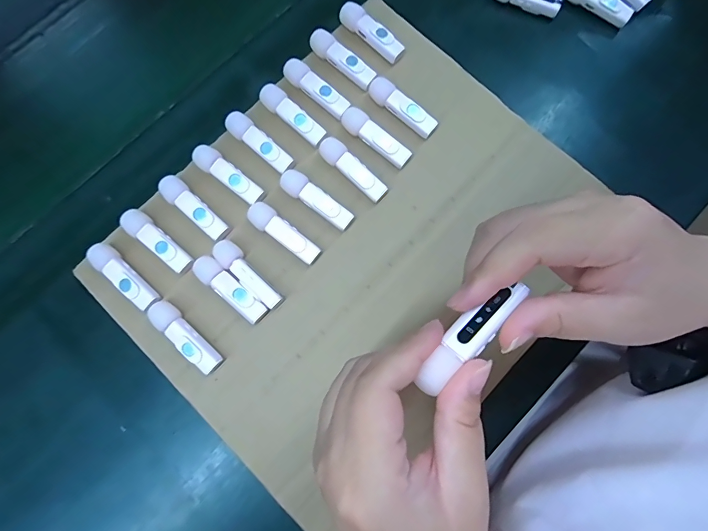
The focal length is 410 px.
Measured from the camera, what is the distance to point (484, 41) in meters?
0.396

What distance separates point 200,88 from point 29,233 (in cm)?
20.0

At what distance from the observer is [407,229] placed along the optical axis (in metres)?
0.329

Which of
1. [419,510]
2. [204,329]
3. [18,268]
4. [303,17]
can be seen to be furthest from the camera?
[303,17]

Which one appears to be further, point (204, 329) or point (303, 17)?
point (303, 17)

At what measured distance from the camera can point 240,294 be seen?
305 mm

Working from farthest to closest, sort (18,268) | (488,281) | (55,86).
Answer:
(55,86) > (18,268) > (488,281)

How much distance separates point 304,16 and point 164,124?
0.171 meters

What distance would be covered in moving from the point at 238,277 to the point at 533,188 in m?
0.244

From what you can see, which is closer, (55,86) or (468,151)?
(468,151)

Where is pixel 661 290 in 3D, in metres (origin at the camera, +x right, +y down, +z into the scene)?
(0.126, 0.010, 0.166)

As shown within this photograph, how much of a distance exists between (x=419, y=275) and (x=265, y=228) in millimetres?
127

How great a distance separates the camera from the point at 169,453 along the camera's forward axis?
1.057ft

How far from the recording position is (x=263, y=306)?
306mm

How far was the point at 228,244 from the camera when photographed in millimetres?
316

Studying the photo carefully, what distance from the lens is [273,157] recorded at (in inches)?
12.88

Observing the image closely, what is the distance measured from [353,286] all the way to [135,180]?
0.210 metres

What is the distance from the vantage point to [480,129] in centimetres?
34.6

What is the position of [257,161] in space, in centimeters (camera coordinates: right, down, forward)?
(-7.9, -8.5, 33.2)

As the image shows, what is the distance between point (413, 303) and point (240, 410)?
15.3 cm

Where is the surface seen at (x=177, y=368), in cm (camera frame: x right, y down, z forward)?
(-13.2, 7.7, 30.5)

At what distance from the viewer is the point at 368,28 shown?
344mm

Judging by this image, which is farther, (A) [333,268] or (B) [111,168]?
(B) [111,168]
